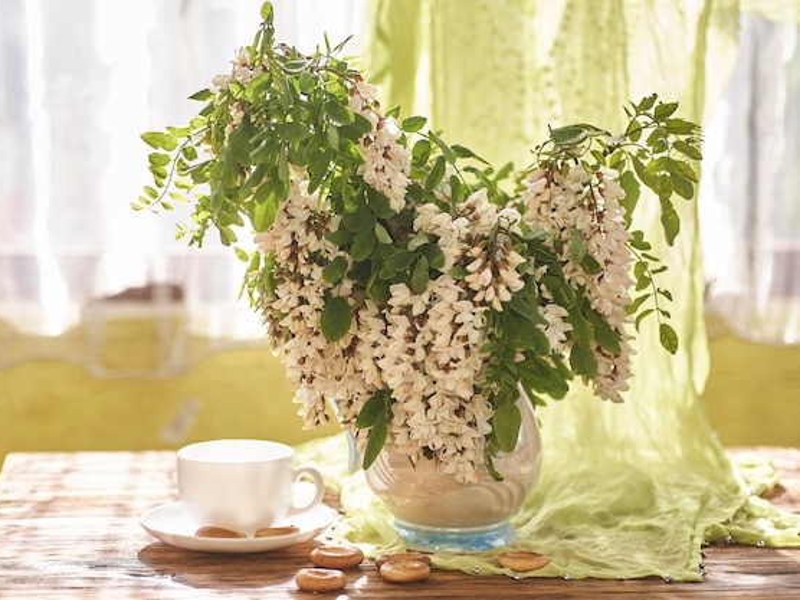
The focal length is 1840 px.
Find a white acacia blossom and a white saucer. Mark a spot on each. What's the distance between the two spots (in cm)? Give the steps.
White acacia blossom: at (599, 241), depth ≈ 135.8 cm
White saucer: at (184, 528), depth ≈ 144.8 cm
Gap across the image ≈ 38.6 cm
Depth gap = 144.8 − 135.8 = 9.0 cm
Total distance = √(gap across the image² + depth gap²) = √(38.6² + 9.0²) = 39.6 cm
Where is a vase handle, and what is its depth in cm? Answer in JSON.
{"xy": [350, 443], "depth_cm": 146.4}
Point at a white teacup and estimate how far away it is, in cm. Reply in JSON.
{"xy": [243, 484], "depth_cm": 142.1}
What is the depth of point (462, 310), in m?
1.313
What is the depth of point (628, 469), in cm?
164.8
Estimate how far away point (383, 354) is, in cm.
134.3
